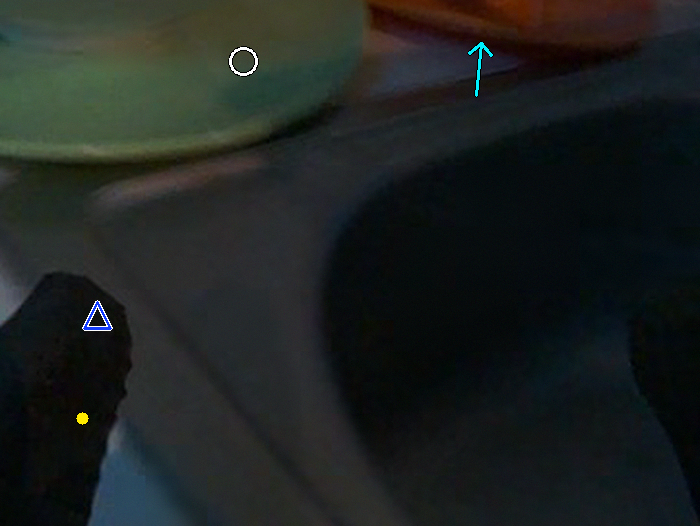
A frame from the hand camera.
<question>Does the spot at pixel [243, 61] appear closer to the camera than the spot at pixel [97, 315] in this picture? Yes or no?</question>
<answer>No</answer>
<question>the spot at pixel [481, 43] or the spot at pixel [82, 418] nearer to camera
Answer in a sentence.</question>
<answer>The spot at pixel [82, 418] is nearer the lens.</answer>
